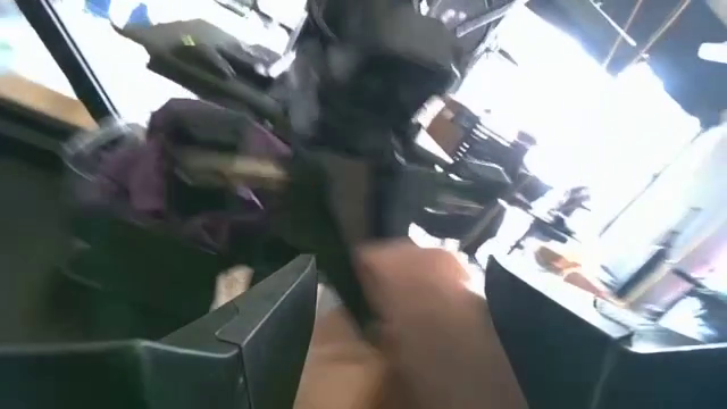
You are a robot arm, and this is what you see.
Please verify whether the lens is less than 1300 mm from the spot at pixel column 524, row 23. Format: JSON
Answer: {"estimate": false}
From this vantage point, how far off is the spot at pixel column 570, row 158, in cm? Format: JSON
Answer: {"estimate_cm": 360.0}
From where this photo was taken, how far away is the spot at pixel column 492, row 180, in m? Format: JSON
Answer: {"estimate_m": 0.222}
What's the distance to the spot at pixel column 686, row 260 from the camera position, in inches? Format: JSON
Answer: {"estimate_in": 140.5}
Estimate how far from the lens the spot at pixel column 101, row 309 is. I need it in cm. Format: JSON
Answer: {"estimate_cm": 28.8}
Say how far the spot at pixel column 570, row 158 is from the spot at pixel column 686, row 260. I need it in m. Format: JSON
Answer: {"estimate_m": 1.512}
